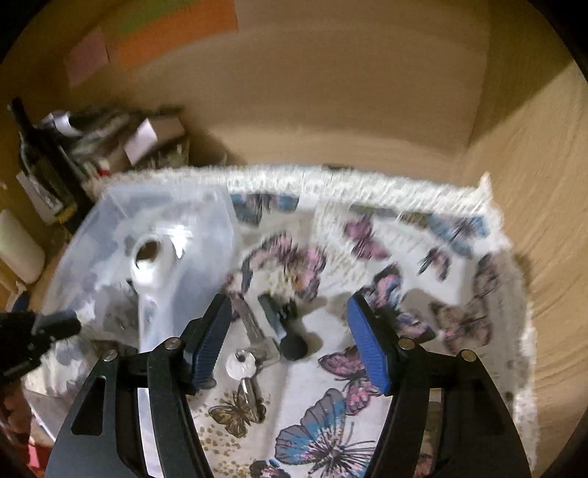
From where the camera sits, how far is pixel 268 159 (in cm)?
33.2

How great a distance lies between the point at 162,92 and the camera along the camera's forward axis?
25.2 cm

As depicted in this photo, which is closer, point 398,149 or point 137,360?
point 137,360

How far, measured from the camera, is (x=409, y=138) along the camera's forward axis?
257 mm

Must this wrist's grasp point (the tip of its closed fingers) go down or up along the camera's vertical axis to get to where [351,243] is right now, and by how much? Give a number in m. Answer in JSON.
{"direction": "up", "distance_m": 0.037}

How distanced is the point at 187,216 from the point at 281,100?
0.633 feet

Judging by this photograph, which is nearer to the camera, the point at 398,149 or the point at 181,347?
the point at 181,347

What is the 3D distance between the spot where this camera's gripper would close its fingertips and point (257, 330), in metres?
0.063

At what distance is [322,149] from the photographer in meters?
0.304

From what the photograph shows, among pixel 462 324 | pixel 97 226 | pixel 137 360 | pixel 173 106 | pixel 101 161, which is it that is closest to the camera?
pixel 137 360

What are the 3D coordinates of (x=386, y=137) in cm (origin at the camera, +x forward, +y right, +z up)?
(26.8, 13.5, 14.7)

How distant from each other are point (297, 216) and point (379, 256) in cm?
9.4

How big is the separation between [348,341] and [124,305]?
0.658 feet

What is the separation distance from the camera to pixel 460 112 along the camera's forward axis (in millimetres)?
198

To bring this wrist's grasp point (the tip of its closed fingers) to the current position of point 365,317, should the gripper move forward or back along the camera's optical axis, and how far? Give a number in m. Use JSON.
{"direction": "back", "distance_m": 0.037}

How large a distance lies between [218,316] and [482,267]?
10.10 inches

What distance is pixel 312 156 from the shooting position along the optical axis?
316 millimetres

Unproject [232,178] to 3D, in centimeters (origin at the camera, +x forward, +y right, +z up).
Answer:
(26.7, -6.9, 8.1)

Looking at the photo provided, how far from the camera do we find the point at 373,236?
0.720 feet

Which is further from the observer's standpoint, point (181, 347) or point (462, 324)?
point (462, 324)

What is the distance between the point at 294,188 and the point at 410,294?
171 millimetres

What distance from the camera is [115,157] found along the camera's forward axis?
0.821 feet

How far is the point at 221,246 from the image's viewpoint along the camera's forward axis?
0.227 meters

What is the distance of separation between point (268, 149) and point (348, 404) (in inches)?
12.93

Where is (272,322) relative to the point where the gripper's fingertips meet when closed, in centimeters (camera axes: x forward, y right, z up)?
(3.9, -1.4, -2.3)

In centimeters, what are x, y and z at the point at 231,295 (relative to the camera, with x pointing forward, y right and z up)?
(19.4, -5.0, -4.6)

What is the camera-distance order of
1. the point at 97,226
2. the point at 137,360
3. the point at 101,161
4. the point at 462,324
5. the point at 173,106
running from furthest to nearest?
the point at 173,106 > the point at 101,161 > the point at 97,226 > the point at 462,324 > the point at 137,360
